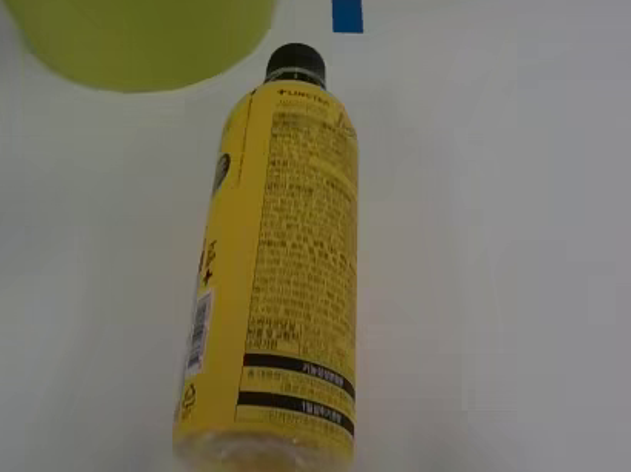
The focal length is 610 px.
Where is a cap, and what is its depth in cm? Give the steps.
Location: (302, 63)
Edges: (269, 60), (326, 66)
Size in the image = √((326 − 269)² + (66 − 60)²) = 57 px
Real size ≈ 2.7 cm
Depth = focal length × real size / size in the image = 610 × 2.7 / 57 = 28.9 cm
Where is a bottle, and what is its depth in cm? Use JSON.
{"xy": [271, 346], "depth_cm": 19.5}
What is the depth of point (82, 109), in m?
0.332
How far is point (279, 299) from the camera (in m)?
0.203
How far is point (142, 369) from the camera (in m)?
0.259
